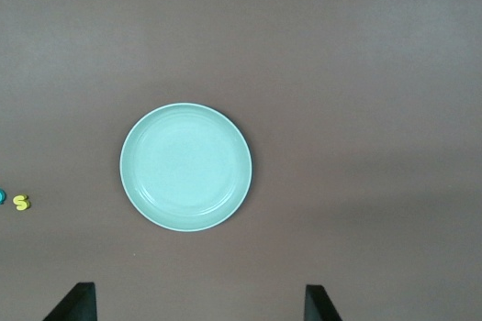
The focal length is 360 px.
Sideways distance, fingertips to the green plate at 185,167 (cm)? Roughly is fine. left by 5cm
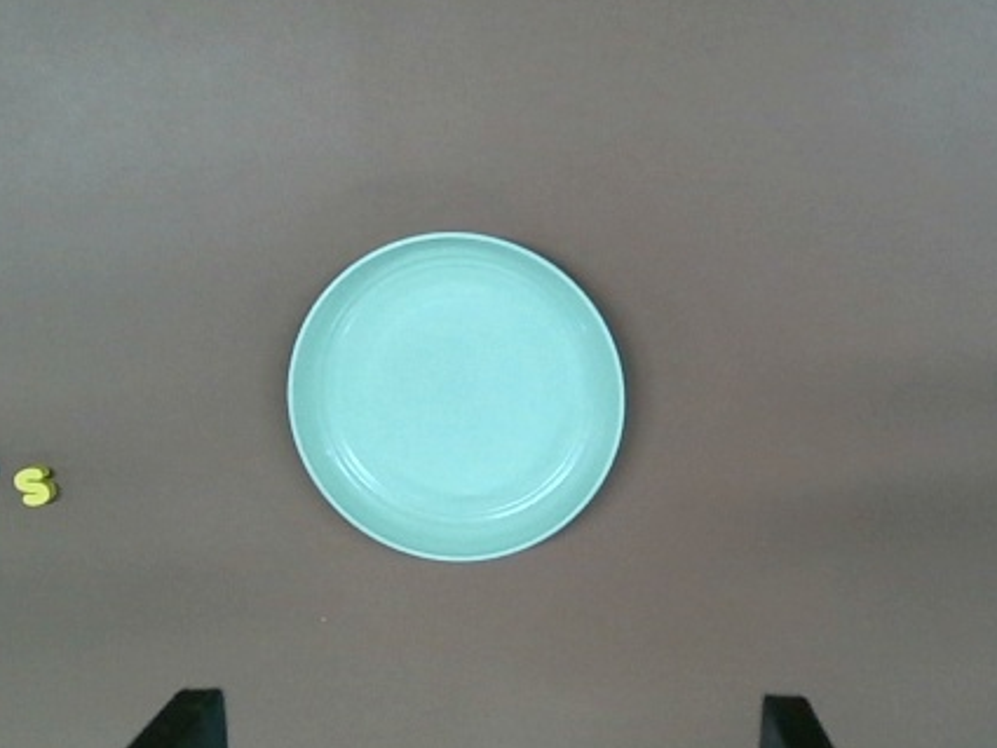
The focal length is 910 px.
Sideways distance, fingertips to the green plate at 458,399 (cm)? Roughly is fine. left by 5cm
